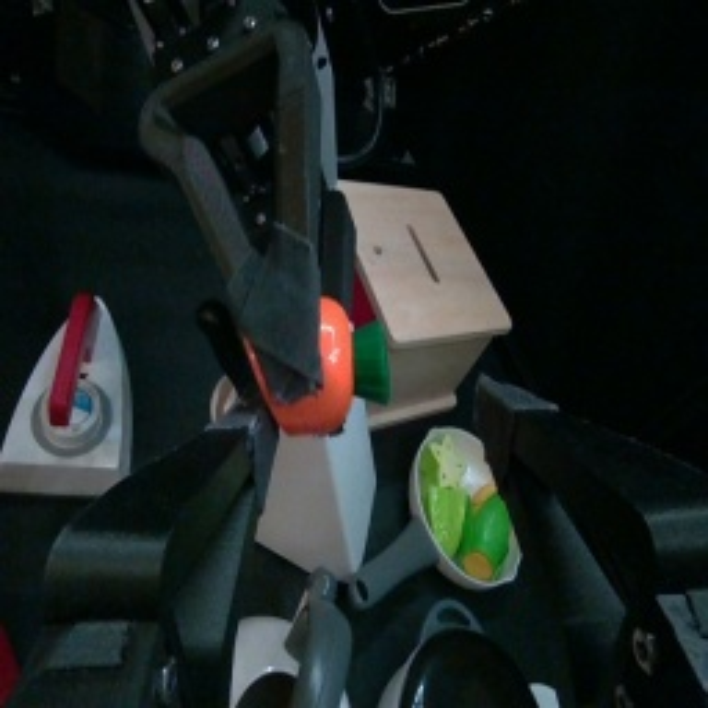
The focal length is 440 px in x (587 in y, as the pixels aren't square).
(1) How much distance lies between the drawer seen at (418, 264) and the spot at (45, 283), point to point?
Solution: 13.0 inches
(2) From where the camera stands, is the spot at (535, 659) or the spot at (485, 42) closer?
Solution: the spot at (535, 659)
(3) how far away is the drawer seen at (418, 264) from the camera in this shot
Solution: 16.1 inches
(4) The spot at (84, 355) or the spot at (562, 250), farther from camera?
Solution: the spot at (562, 250)
